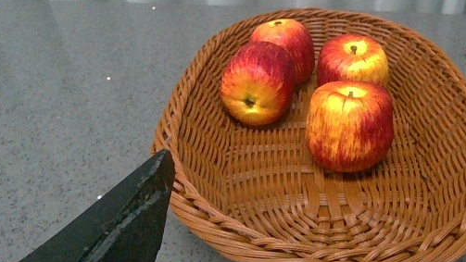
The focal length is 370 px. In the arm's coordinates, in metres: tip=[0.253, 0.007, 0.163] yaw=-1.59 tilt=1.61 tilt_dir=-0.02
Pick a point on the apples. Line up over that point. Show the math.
Apples: at (350, 125)
Where the gripper would land: below the picture
Error right in the picture ≈ 0.035 m
Error up in the picture ≈ 0.132 m
Picture right, in the arm's axes = (cos(yaw), sin(yaw)) = (cos(-1.59), sin(-1.59)) = (-0.019, -1.000)
Picture up, in the arm's axes = (-sin(yaw), cos(yaw)) = (1.000, -0.019)
Move = error right × picture right + error up × picture up = 0.035 × (-0.019, -1.000) + 0.132 × (1.000, -0.019) = (0.131, -0.038) m
New position = tip + move = (0.253, 0.007) + (0.131, -0.038) = (0.384, -0.031) m
Length of the move = √(0.131² + (-0.038)²) = 0.136 m
Lined up before moving (within 0.02 m)? 0.136 ≥ 0.02, so no
